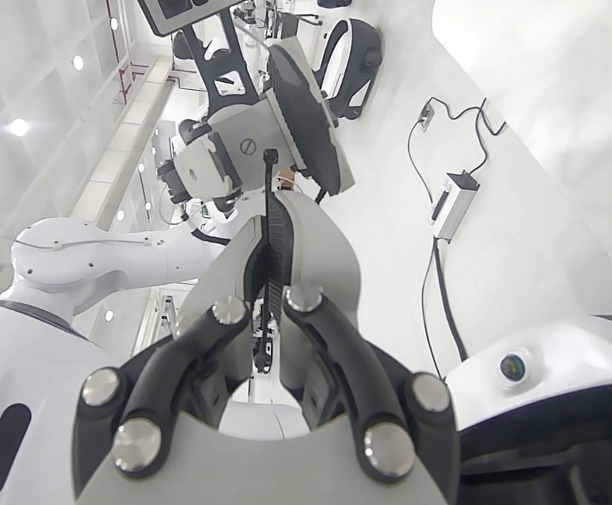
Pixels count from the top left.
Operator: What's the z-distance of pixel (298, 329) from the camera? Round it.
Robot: roughly 3 inches
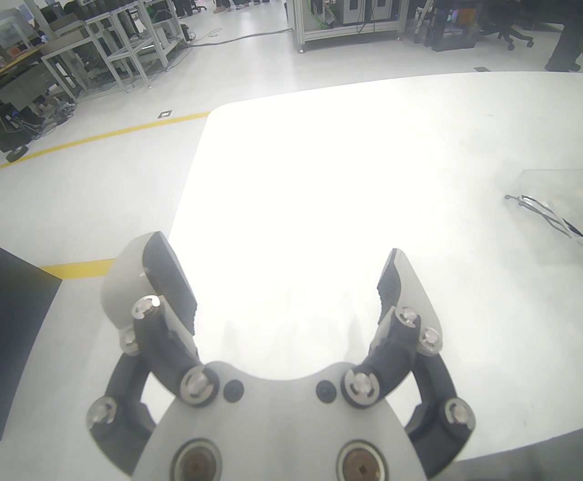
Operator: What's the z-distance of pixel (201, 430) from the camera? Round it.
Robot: roughly 2 inches
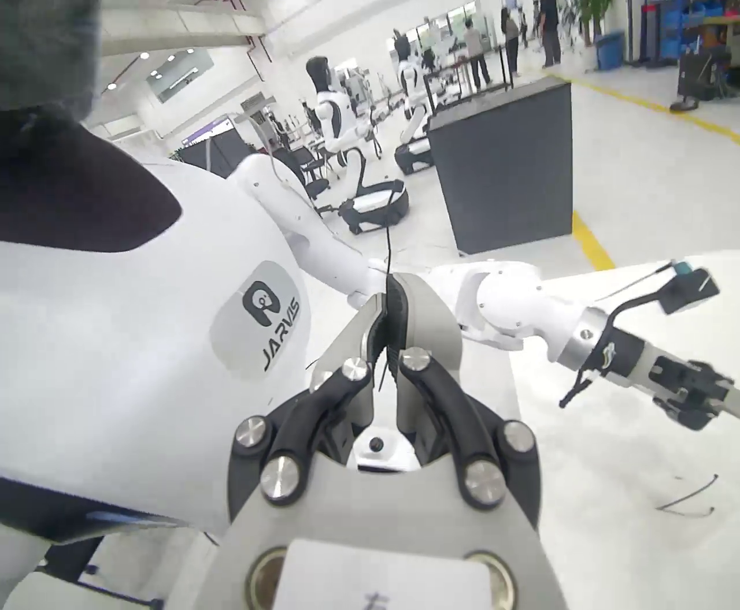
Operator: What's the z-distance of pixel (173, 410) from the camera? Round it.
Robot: roughly 6 inches
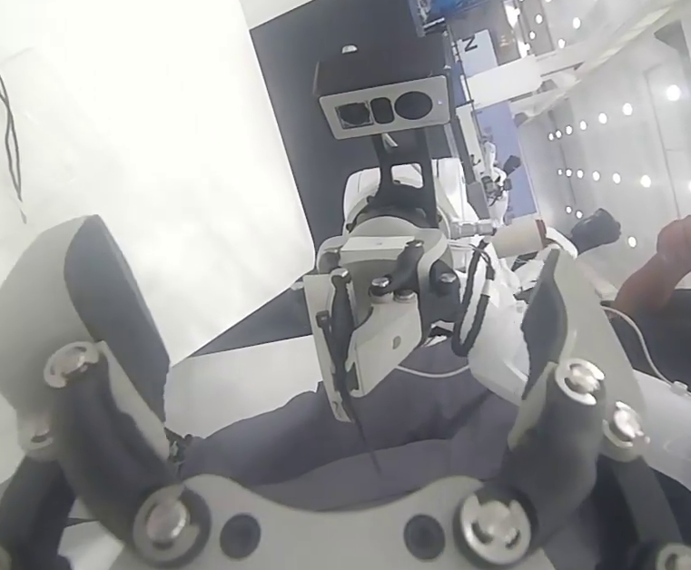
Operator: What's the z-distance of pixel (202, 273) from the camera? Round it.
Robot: roughly 18 inches
